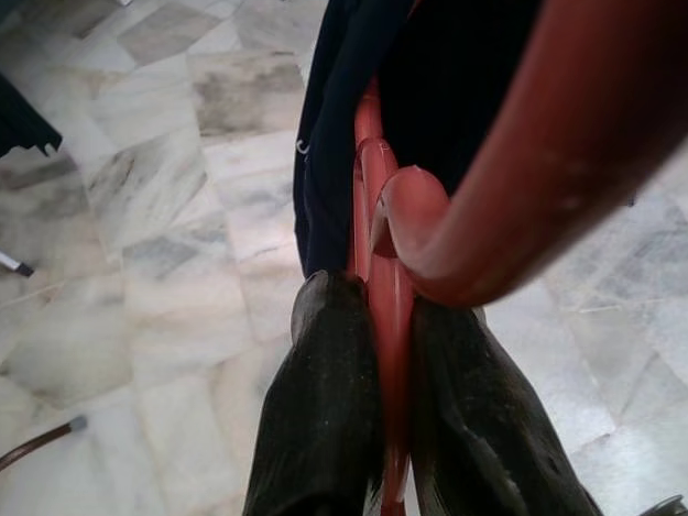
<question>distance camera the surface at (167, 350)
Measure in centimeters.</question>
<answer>95.7 cm</answer>
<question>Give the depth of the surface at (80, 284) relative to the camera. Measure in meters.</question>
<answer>1.065 m</answer>
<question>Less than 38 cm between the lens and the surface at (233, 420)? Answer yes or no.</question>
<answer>no</answer>
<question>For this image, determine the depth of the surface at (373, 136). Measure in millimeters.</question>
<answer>122 mm</answer>
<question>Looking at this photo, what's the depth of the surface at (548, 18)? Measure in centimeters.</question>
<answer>6.0 cm</answer>
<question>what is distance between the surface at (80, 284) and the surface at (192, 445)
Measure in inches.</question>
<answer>19.1 in</answer>
